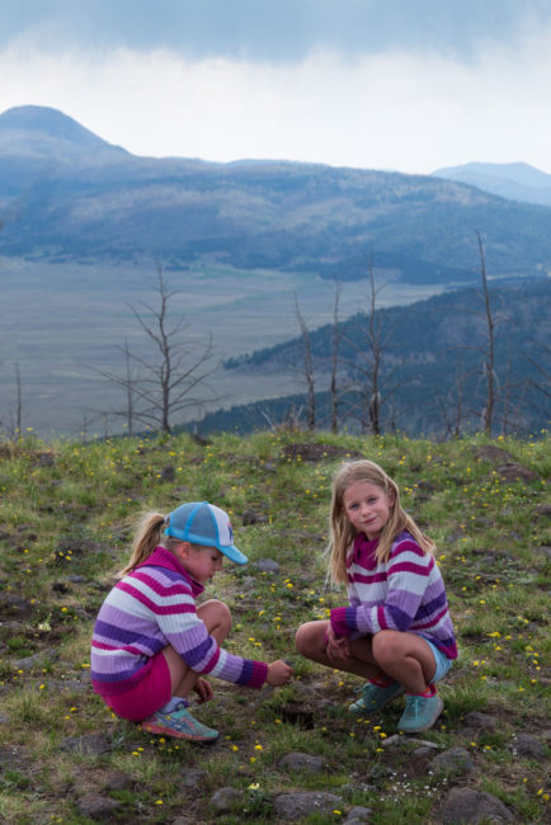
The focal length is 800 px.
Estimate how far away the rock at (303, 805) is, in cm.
325.7
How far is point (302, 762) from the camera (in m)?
3.625
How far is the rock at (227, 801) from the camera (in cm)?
328.3
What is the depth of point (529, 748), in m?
3.768
